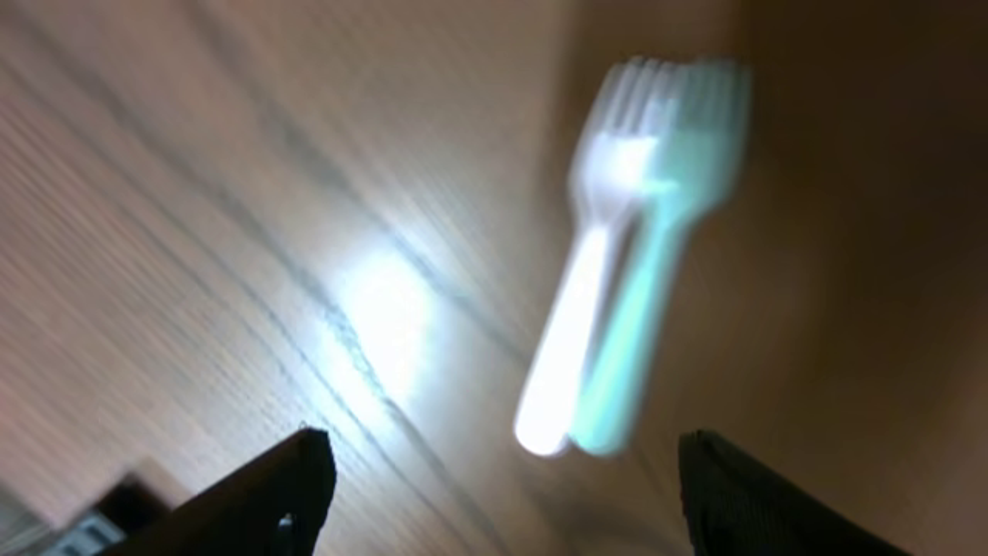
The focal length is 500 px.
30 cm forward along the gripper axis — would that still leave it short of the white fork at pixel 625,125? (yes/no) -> no
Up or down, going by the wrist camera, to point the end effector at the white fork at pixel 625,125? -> From the wrist cam's viewpoint, getting the tool on the white fork at pixel 625,125 means going up.
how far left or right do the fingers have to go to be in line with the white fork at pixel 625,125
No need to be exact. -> To be in line with the white fork at pixel 625,125, the fingertips should slide 5 cm right.
